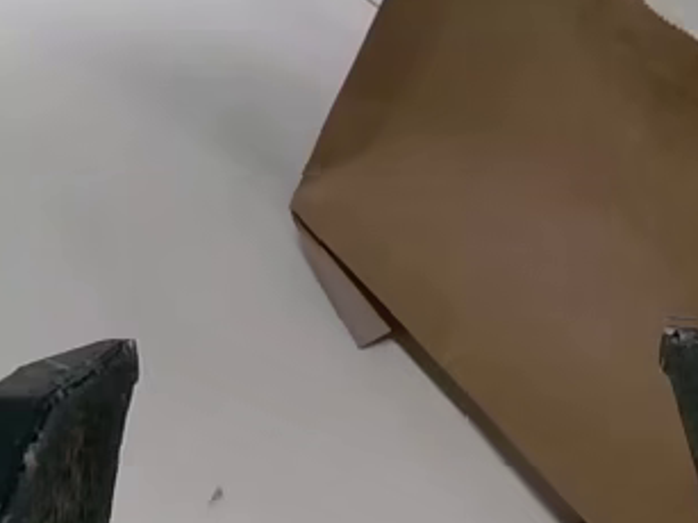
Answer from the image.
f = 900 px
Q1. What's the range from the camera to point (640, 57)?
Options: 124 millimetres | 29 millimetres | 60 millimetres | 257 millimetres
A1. 257 millimetres

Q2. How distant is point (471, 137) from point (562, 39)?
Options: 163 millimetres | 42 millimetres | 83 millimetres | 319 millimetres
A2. 42 millimetres

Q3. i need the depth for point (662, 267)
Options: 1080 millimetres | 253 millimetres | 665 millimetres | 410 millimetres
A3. 253 millimetres

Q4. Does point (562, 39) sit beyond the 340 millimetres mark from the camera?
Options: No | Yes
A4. No

